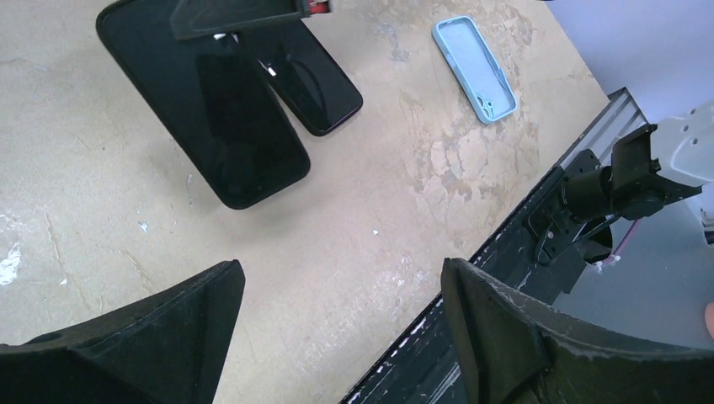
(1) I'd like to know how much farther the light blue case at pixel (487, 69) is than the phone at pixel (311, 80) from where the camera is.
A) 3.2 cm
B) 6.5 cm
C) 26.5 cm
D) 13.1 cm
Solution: D)
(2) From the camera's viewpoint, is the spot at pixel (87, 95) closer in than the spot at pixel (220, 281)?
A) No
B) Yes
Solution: A)
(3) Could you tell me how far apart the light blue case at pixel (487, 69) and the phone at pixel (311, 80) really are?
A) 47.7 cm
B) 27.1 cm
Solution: B)
